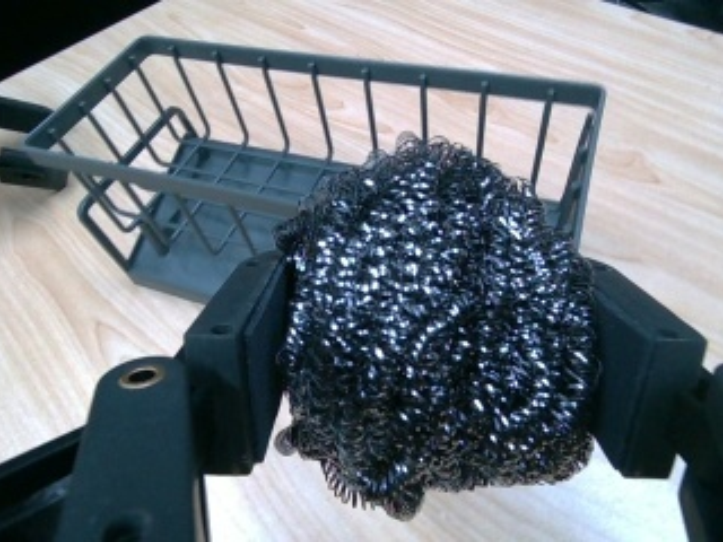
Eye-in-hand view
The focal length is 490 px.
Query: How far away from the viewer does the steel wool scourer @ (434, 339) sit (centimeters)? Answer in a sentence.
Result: From the viewpoint of this photo, the steel wool scourer @ (434, 339) is 7.3 cm away.
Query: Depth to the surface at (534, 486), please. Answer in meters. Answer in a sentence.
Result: Along the camera's viewing axis, the surface at (534, 486) is 0.201 m out.
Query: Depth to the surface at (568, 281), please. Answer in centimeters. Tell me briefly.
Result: The surface at (568, 281) sits 8.0 cm from the camera.
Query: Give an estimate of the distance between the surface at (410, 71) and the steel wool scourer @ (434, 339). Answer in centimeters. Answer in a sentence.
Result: A string stretched from the surface at (410, 71) to the steel wool scourer @ (434, 339) would measure 17.1 cm.
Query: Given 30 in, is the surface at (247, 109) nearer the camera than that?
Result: Yes
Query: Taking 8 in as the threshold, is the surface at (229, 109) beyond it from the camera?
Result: Yes
